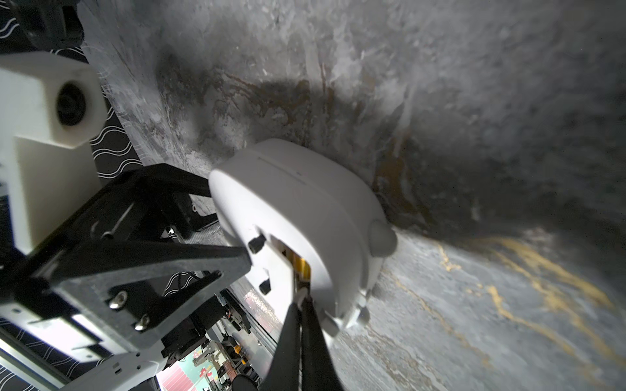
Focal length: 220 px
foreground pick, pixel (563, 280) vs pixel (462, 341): pixel (563, 280)
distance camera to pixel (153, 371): 38.0cm
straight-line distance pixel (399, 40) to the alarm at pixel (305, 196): 5.4cm
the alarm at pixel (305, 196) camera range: 8.2cm
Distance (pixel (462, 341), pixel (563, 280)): 5.1cm
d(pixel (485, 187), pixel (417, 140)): 2.3cm
